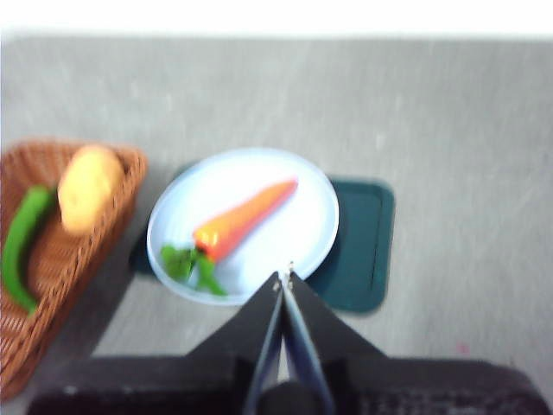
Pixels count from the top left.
Operator: The carrot at column 243, row 219 from the blue plate at column 307, row 246, distance in cm?
Robot: 7
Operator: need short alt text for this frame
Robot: Carrot on a plate beside a basket
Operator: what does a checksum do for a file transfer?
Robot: It lets you check that the data arrived without being corrupted.
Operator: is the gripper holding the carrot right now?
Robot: No, it's still on the plate
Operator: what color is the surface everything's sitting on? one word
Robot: Grey
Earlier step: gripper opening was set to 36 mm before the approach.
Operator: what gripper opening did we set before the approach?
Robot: 36 mm
